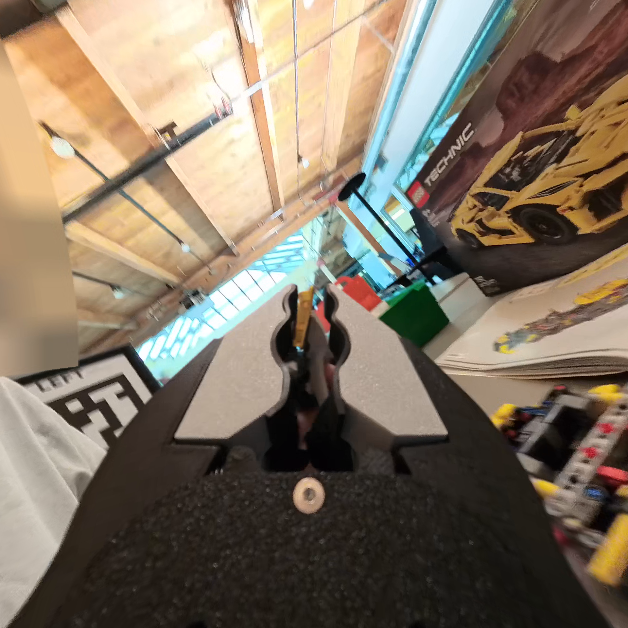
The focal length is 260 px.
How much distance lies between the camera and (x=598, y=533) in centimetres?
9.9

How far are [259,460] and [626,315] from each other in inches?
10.99

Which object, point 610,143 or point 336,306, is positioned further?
point 610,143

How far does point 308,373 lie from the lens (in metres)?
0.213

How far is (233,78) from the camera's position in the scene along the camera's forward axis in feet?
8.957

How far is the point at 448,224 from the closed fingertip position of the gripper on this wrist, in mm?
429

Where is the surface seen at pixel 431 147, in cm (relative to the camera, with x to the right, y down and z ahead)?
(211.7, -300.3, 475.7)

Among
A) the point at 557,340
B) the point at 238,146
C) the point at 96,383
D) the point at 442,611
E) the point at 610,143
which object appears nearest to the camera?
the point at 442,611

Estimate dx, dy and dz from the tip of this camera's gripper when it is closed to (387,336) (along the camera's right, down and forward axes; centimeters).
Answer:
(2.8, 2.3, -5.6)

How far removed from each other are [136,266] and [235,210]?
1.840m

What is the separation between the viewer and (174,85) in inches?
95.00

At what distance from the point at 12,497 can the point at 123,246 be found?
434.0cm

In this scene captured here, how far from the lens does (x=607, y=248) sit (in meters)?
0.307

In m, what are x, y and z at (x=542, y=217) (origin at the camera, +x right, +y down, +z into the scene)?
(0.298, -0.126, 0.344)

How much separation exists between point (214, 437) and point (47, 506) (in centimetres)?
30.6

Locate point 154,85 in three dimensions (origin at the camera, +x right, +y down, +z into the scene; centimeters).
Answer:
(-140.3, -201.0, 231.8)

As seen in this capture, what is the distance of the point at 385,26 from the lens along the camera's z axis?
11.518ft

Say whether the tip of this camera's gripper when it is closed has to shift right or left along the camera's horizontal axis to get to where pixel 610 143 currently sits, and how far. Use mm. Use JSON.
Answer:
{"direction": "right", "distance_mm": 291}

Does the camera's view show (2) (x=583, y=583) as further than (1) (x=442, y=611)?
Yes

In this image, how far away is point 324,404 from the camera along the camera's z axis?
0.569 ft

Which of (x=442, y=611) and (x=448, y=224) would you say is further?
(x=448, y=224)

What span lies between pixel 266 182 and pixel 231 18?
228.8cm

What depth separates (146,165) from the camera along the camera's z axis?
2.445m

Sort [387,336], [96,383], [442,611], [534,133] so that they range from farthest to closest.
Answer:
1. [96,383]
2. [534,133]
3. [387,336]
4. [442,611]

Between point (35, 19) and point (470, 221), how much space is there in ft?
6.505

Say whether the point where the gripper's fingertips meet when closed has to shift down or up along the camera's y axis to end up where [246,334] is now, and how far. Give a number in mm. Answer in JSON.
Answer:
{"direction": "down", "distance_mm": 23}

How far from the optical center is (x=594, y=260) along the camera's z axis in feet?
1.034
